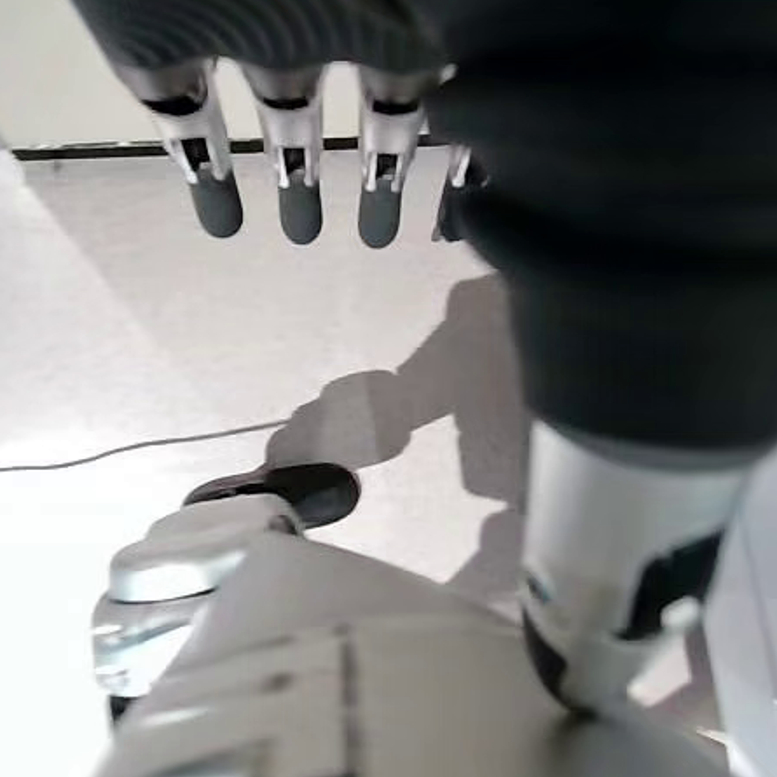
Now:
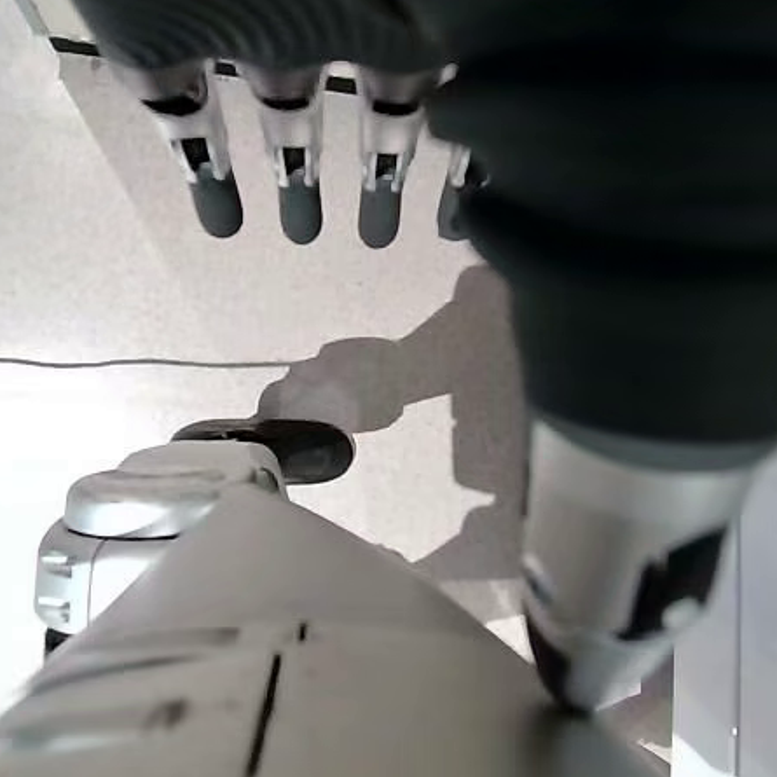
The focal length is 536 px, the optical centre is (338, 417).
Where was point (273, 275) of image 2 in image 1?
[254, 330]
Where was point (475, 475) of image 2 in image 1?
[486, 491]
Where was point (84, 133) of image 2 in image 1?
[57, 231]
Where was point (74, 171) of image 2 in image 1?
[52, 268]
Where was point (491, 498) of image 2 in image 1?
[503, 511]
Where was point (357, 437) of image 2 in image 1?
[362, 472]
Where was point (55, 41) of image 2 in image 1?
[16, 152]
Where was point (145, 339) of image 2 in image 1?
[142, 413]
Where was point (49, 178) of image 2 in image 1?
[30, 278]
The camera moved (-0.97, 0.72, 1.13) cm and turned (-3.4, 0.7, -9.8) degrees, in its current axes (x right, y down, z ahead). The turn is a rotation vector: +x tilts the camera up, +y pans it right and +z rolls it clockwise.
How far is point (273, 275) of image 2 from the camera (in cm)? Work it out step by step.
In image 1: (254, 330)
Lens distortion: small
Without the rotation = (254, 330) rotated by (3.4, -0.7, 9.8) degrees = (265, 283)
Disparity in x = 265 − 273 = -8 px, too small to triangulate
Depth ≈ 60.9 cm
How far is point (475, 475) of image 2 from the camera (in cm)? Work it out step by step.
In image 1: (486, 491)
Lens distortion: small
Without the rotation = (486, 491) rotated by (3.4, -0.7, 9.8) degrees = (466, 482)
Disparity in x = 466 − 475 = -9 px, too small to triangulate
Depth ≈ 61.0 cm
